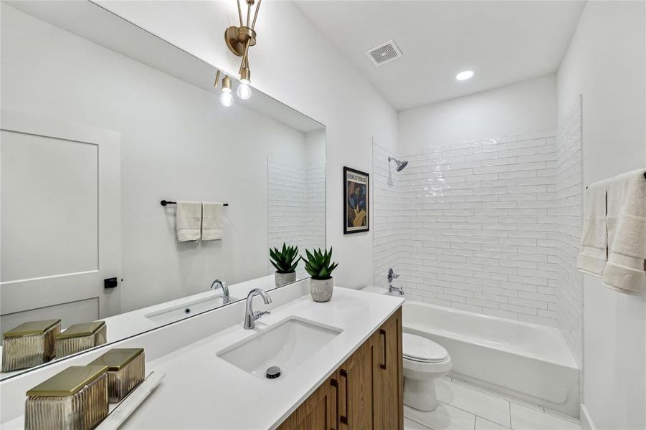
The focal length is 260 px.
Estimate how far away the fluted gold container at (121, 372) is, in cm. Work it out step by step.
Edge pixels: (89, 363), (145, 363)
Real span: about 15.0 cm
Span in the image = 145 - 89 = 56 px
Distance = focal length * real span / span in the image = 260 * 15.0 / 56 = 69.6 cm
